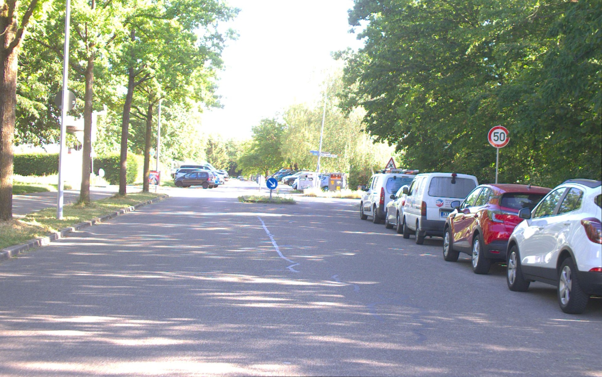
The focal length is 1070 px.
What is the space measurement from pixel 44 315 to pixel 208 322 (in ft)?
5.83

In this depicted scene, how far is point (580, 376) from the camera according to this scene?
8.81 m

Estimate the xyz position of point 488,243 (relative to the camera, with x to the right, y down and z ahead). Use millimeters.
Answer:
(3237, 994, 18394)

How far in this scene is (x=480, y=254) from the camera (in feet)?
61.9

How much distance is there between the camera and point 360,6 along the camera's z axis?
50.9 meters

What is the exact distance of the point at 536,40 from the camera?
28973 millimetres

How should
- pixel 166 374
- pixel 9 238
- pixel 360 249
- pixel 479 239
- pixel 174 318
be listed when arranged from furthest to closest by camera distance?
pixel 360 249, pixel 9 238, pixel 479 239, pixel 174 318, pixel 166 374

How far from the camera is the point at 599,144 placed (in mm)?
22976

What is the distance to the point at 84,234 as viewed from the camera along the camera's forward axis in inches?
976

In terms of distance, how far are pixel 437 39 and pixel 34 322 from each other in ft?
76.6

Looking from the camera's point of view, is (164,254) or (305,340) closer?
(305,340)

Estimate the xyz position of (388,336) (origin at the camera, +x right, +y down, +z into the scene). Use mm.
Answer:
(862, 1454, 10344)

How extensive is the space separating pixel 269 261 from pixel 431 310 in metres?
6.15

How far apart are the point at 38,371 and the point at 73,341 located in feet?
4.93

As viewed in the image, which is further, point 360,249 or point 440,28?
point 440,28

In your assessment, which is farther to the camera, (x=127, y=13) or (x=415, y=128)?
(x=415, y=128)

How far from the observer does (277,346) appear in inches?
375

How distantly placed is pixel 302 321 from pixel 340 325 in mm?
467

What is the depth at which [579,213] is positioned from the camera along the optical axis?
532 inches

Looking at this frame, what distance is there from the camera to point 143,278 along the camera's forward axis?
1516 cm

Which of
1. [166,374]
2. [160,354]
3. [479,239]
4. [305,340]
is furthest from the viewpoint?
[479,239]

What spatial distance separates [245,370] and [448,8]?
26093mm

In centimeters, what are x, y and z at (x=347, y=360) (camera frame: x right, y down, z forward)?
(40, 143, 884)
